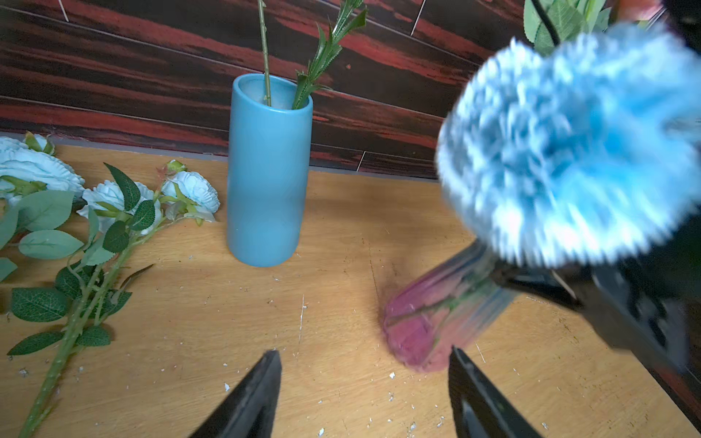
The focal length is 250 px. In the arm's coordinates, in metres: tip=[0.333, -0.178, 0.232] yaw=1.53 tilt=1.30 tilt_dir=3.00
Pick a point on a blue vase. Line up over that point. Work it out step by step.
Blue vase: at (268, 131)
Going straight down, the gripper lands: below the image
Offset right in the image ≈ -0.078 m
Offset up in the image ≈ 0.180 m
Image right, in the arm's axes = (cos(yaw), sin(yaw)) = (cos(1.53), sin(1.53)) = (0.041, 0.999)
Image up, in the arm's axes = (-sin(yaw), cos(yaw)) = (-0.999, 0.041)
Move = offset right × image right + offset up × image up = -0.078 × (0.041, 0.999) + 0.180 × (-0.999, 0.041) = (-0.183, -0.071) m
Goal = tip + move = (0.333, -0.178) + (-0.183, -0.071) = (0.150, -0.249) m
Distance to move = √((-0.183)² + (-0.071)²) = 0.196 m
Already lined up (within 0.02 m)? 0.196 ≥ 0.02, so no
